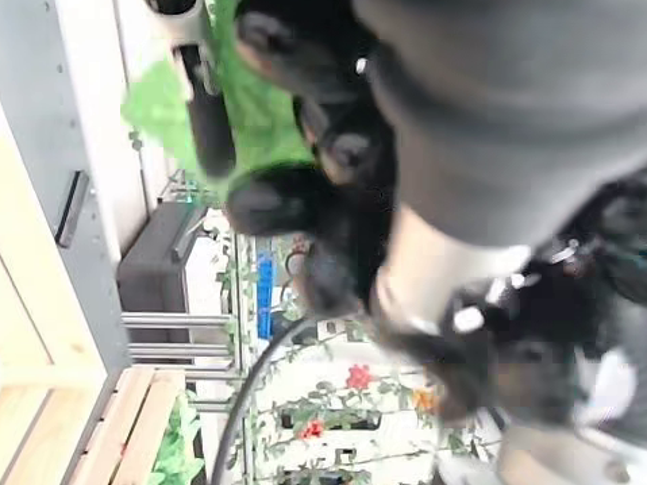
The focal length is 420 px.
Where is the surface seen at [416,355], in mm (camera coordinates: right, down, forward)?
(27, 33, 123)

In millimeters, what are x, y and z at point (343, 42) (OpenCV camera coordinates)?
(5, -46, 95)

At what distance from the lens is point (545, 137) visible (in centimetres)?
6.5

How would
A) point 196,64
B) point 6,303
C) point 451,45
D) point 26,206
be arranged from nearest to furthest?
point 451,45
point 196,64
point 26,206
point 6,303

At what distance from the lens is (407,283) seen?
106mm

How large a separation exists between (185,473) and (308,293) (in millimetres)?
873

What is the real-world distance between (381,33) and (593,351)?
107 mm

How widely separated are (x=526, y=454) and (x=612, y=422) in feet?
0.154

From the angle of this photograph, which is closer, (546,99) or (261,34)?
(546,99)

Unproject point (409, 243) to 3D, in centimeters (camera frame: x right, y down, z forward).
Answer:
(2.0, 0.0, 9.7)

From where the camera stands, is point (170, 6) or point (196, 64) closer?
point (170, 6)

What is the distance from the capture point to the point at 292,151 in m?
0.148

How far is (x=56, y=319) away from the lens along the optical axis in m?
0.470

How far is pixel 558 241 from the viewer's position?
0.127m

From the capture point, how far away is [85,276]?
0.758 metres

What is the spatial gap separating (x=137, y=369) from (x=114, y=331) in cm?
9.7

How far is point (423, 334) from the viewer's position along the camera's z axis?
0.381ft

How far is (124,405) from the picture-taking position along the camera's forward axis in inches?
31.85

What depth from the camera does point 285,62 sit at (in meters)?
0.097

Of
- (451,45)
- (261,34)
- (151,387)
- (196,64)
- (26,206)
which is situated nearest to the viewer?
(451,45)

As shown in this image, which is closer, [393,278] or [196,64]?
[393,278]

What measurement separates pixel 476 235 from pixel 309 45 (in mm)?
55

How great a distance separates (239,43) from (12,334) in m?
0.530
